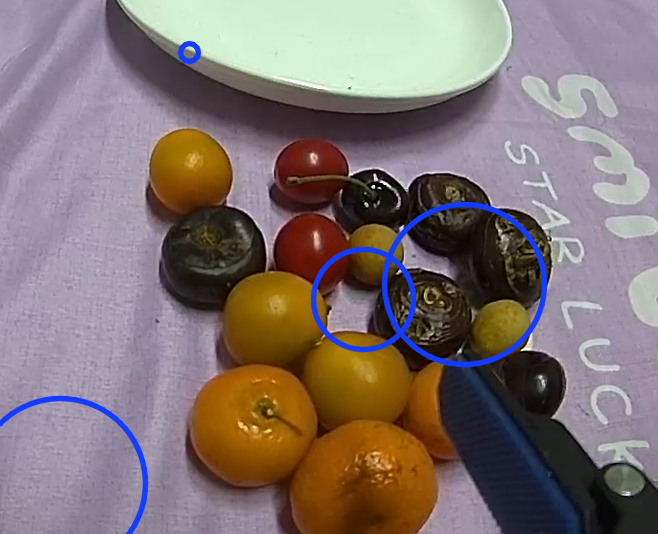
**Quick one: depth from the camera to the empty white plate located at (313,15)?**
The empty white plate located at (313,15) appears at a camera distance of 34.9 cm.

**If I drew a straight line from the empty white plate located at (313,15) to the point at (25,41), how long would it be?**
Between the empty white plate located at (313,15) and the point at (25,41), the distance is 18.0 cm.

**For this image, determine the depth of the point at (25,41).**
The depth of the point at (25,41) is 29.1 cm.

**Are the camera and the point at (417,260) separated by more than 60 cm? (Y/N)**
N

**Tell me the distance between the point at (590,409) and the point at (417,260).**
The distance from the point at (590,409) to the point at (417,260) is 10.3 cm.

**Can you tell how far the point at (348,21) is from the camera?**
The camera is separated from the point at (348,21) by 35.3 cm.

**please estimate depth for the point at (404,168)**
The distance from the camera to the point at (404,168) comes out to 29.5 cm.

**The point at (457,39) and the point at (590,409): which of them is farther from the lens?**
Between the point at (457,39) and the point at (590,409), the object deeper in the scene is the point at (457,39).

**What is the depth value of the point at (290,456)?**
Seen from the camera, the point at (290,456) lies at a depth of 17.4 cm.

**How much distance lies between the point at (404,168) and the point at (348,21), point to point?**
A string stretched from the point at (404,168) to the point at (348,21) would measure 12.2 cm.

